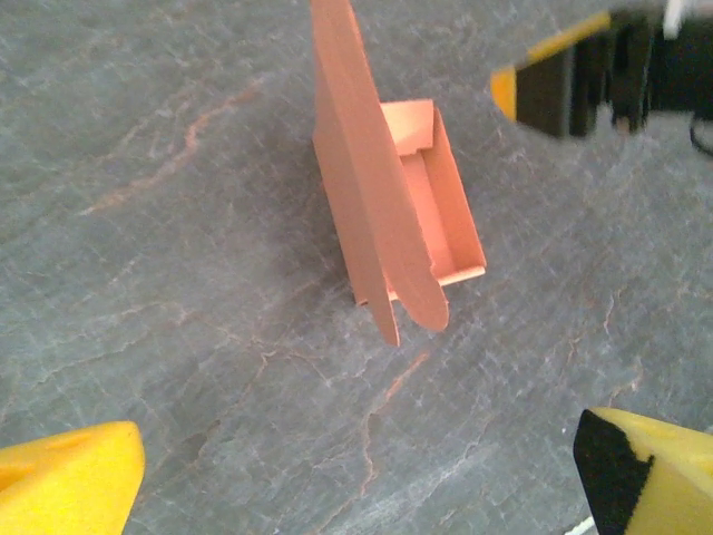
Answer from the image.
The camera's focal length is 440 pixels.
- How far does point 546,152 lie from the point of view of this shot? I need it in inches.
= 18
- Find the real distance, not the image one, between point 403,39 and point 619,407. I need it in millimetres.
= 416
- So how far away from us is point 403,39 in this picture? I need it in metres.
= 0.43
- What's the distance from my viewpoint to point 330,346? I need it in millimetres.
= 348
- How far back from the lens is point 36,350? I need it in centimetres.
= 29
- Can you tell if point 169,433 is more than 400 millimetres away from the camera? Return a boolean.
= False
